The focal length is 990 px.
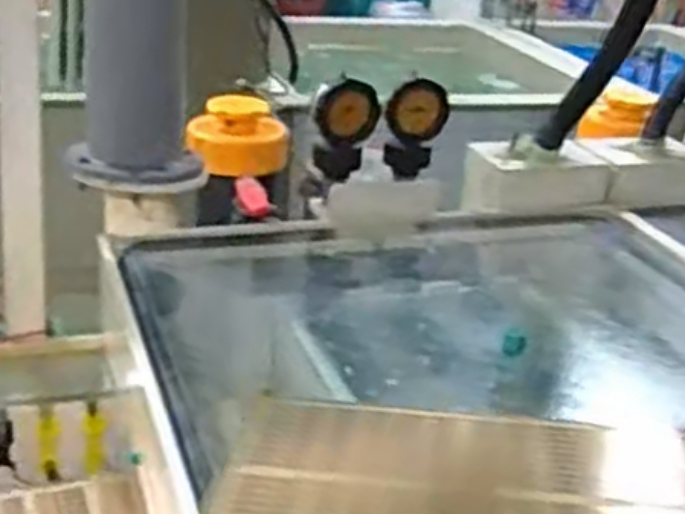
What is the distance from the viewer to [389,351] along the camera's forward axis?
936mm

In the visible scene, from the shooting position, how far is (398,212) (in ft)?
3.830

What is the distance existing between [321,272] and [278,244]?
58 mm

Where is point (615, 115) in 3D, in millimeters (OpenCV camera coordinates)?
(428, -222, 1549)

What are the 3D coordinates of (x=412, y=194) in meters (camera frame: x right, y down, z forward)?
(0.085, -0.075, 1.190)

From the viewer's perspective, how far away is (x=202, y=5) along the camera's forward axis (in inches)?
83.57

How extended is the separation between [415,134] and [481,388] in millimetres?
371

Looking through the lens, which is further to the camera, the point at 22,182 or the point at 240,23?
the point at 240,23

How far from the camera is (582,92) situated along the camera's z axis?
119.3cm

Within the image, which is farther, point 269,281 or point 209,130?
point 209,130

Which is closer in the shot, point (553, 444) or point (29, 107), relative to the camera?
point (553, 444)

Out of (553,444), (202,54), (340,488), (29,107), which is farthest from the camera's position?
(202,54)

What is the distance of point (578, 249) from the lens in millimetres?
1218

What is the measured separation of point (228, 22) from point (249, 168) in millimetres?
924

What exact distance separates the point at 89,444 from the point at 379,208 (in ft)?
1.382

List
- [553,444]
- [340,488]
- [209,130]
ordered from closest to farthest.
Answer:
[340,488] < [553,444] < [209,130]

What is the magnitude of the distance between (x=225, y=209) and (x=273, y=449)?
0.620 m

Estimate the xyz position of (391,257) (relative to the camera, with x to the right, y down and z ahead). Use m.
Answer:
(0.056, 0.000, 1.126)

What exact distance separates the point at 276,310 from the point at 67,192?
29.6 cm

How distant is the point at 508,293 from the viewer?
1110 mm

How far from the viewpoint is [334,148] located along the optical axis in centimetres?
113.6

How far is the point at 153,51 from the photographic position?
107.9 cm

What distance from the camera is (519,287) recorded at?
43.69 inches
